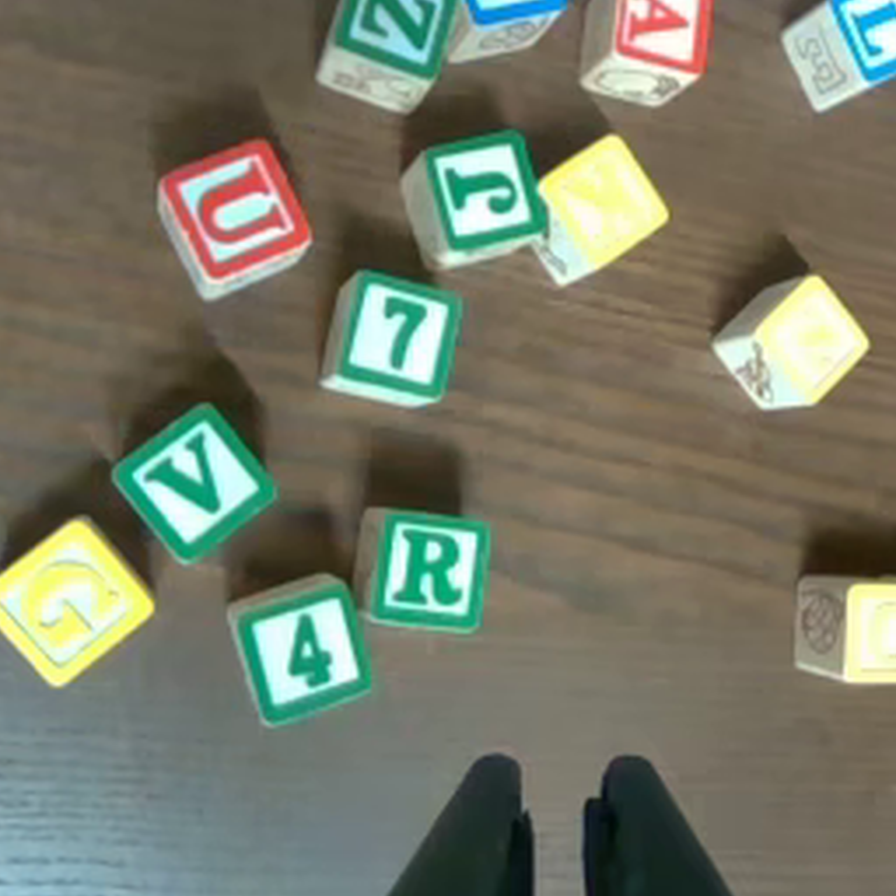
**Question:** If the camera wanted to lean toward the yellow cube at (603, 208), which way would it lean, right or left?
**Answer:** right

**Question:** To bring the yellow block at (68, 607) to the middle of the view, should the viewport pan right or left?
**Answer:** left

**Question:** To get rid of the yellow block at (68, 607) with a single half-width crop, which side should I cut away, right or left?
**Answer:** left

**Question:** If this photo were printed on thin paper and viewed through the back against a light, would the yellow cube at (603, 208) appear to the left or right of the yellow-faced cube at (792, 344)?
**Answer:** right

